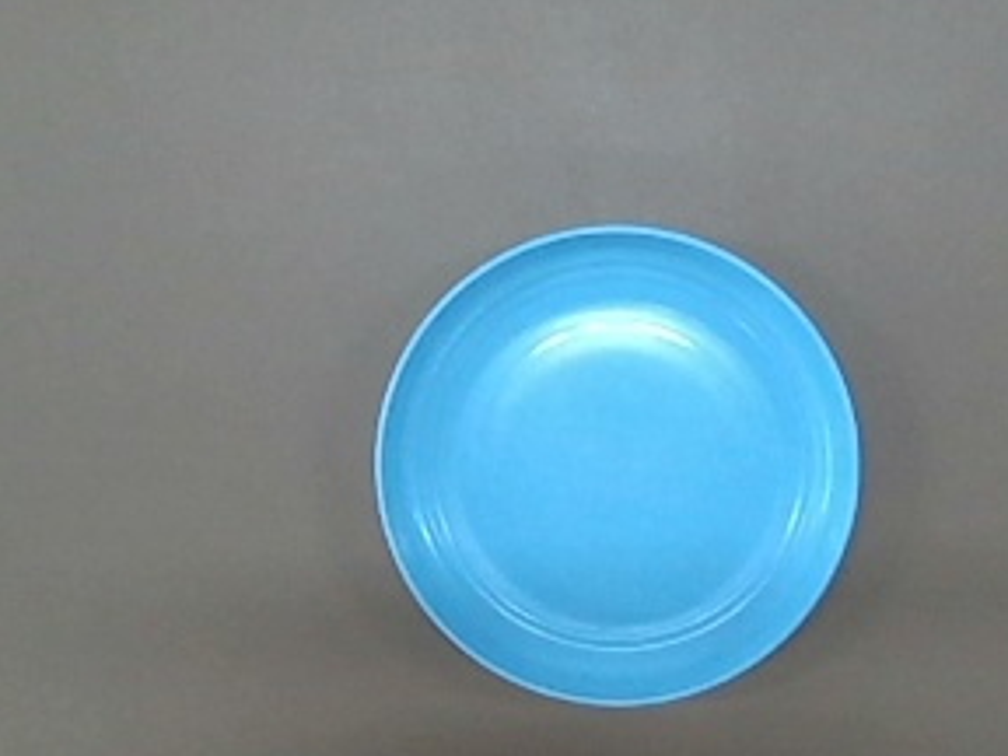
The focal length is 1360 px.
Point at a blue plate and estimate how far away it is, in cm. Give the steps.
Location: (614, 421)
Opposite edges: (379, 467), (855, 467)
Apparent size = 855 − 379 = 476 px
Physical size ≈ 19.5 cm
Depth = focal length × physical size / apparent size = 1360 × 19.5 / 476 = 55.7 cm
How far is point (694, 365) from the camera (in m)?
0.57
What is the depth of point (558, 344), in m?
0.57
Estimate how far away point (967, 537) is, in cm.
57.6
